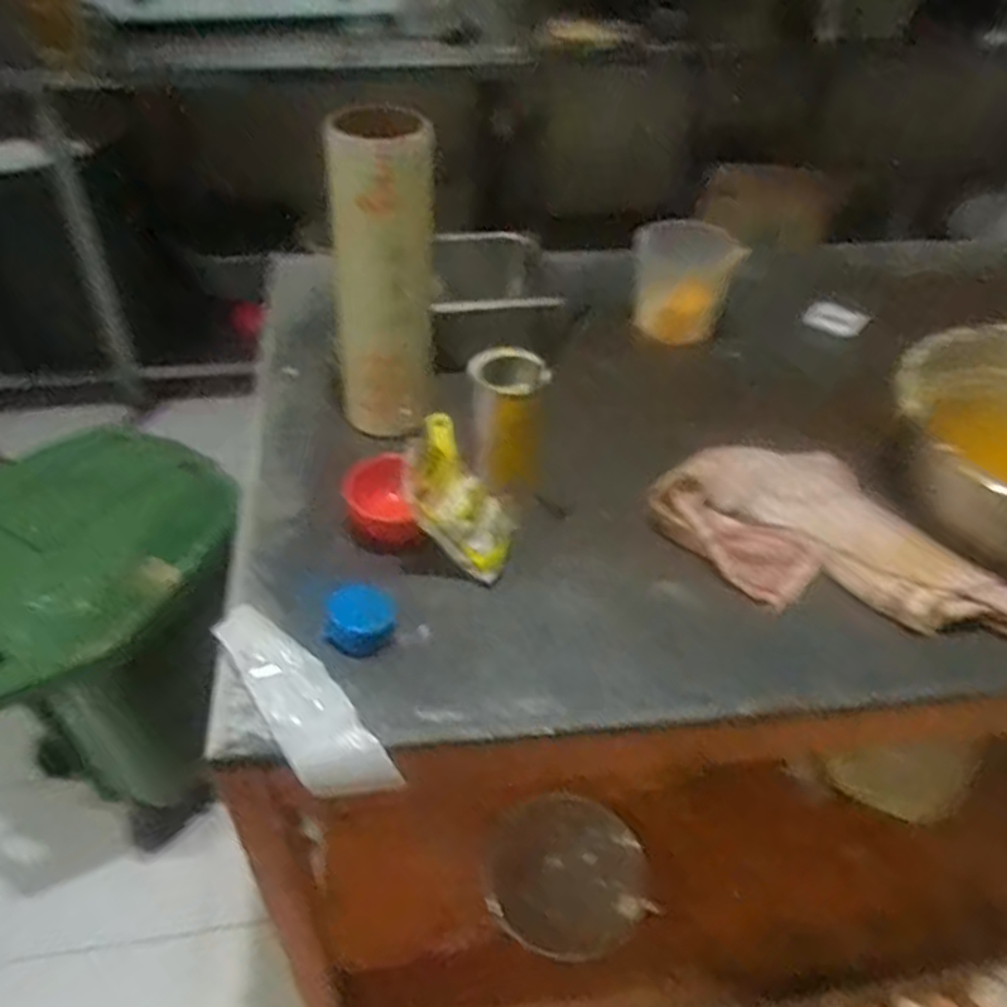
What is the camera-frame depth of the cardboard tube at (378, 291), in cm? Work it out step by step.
Edge pixels: (378, 106), (378, 438)
True span parallel to the image plane ≈ 32.4 cm
Span in pixels = 438 - 106 = 332 px
Focal length ≈ 860 px
Distance = focal length × true span / span in pixels = 860 × 32.4 / 332 = 83.9 cm
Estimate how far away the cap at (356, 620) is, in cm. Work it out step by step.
Edge pixels: (360, 583), (360, 657)
True span parallel to the image plane ≈ 6.4 cm
Span in pixels = 657 - 583 = 74 px
Distance = focal length × true span / span in pixels = 860 × 6.4 / 74 = 74.4 cm
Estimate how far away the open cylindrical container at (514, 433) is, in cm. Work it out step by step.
Edge pixels: (518, 346), (497, 495)
True span parallel to the image plane ≈ 14.2 cm
Span in pixels = √((518 - 497)² + (495 - 346)²) = 150 px
Distance = focal length × true span / span in pixels = 860 × 14.2 / 150 = 81.4 cm
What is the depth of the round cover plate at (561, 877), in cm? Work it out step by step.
Edge pixels: (484, 878), (651, 879)
True span parallel to the image plane ≈ 24.3 cm
Span in pixels = √((651 - 484)² + (879 - 878)²) = 167 px
Distance = focal length × true span / span in pixels = 860 × 24.3 / 167 = 125.1 cm
